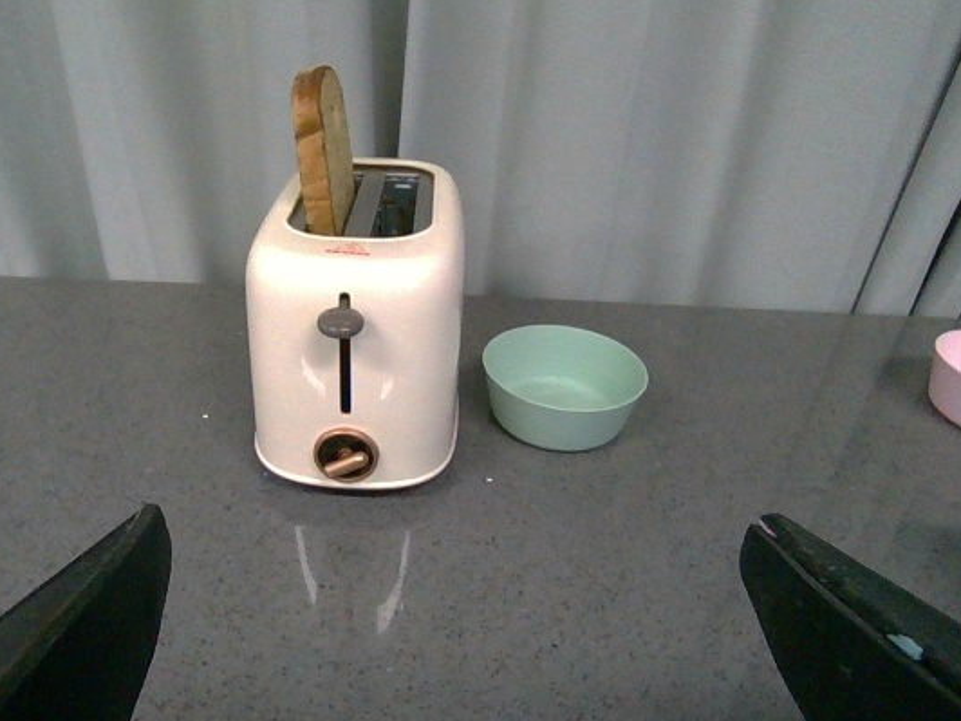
The toaster seen at (353,311): left or right of the hand?
left

What's the camera's distance to the toaster seen at (353,311)?
0.377 m

